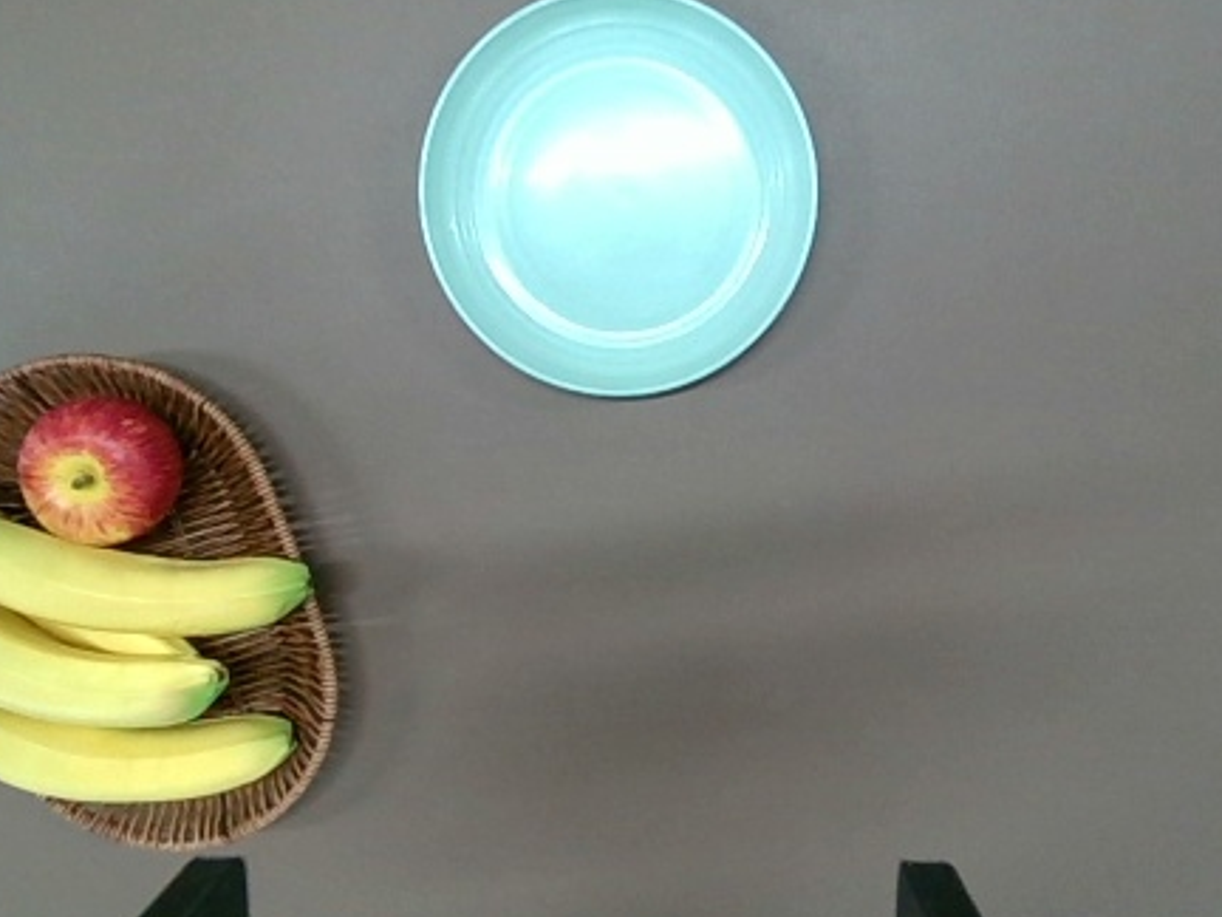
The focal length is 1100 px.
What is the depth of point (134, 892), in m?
0.644
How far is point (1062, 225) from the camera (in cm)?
54.8
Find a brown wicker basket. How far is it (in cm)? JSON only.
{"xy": [230, 508], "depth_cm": 58.5}
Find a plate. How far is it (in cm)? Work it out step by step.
Pixel: (620, 168)
Opposite edges: (420, 189), (816, 189)
Size in the image = 816 - 420 = 396 px
Physical size: about 19.5 cm
Distance from the camera = focal length * physical size / size in the image = 1100 * 19.5 / 396 = 54.2 cm
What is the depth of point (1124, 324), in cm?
55.4
